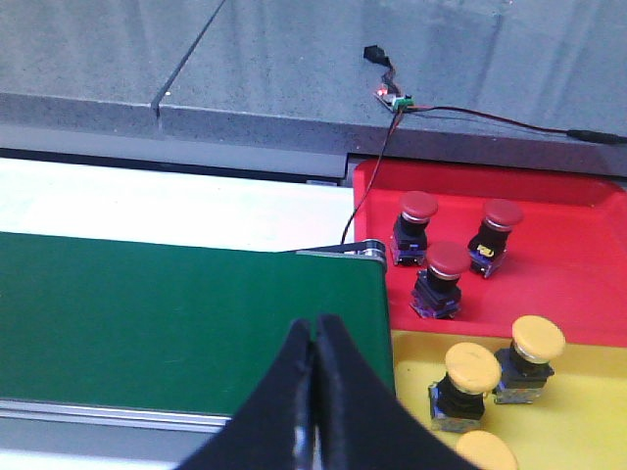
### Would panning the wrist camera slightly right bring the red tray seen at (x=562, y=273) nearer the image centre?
yes

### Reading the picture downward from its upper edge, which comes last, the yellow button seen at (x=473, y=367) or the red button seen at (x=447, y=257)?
the yellow button

